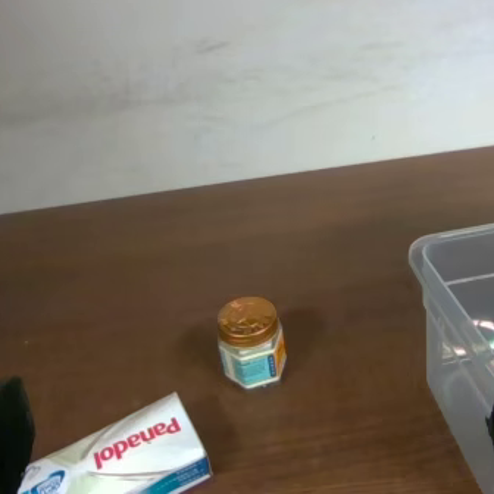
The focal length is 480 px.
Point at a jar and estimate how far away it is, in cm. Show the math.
Location: (253, 355)
Endpoints: (244, 297), (257, 386)
Size in the image = sqrt((257 - 244)**2 + (386 - 297)**2) = 90 px
Physical size ~ 5.9 cm
Distance = focal length * physical size / size in the image = 480 * 5.9 / 90 = 31.5 cm
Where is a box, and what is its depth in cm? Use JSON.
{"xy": [141, 456], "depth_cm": 25.9}
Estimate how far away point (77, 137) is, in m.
0.611
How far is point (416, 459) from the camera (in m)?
0.262
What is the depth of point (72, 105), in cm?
59.2
